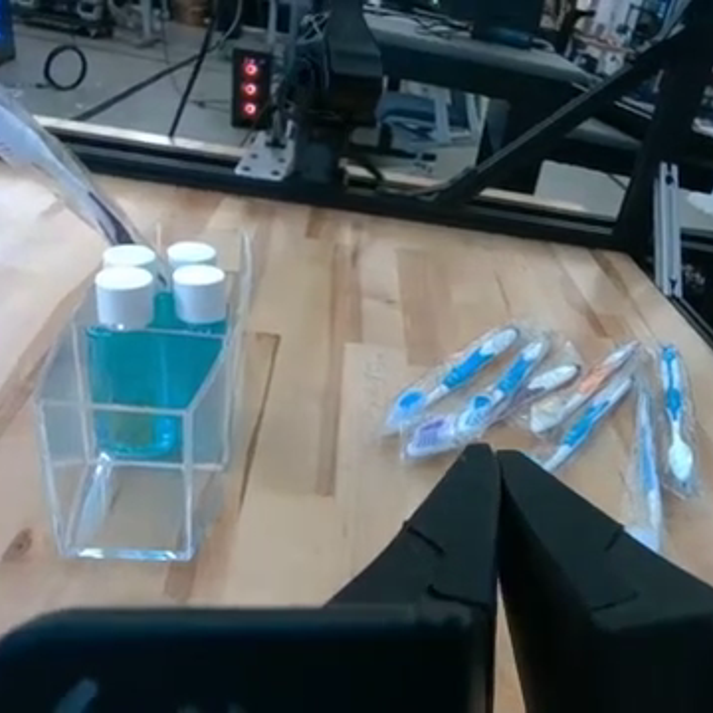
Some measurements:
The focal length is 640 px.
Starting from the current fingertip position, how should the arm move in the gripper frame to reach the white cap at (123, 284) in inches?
left by 5.0, then up by 0.1, then forward by 5.5

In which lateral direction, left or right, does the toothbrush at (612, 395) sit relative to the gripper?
right

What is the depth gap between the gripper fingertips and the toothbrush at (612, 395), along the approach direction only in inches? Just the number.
12.1

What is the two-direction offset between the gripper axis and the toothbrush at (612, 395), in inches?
right by 4.3, then down by 4.5

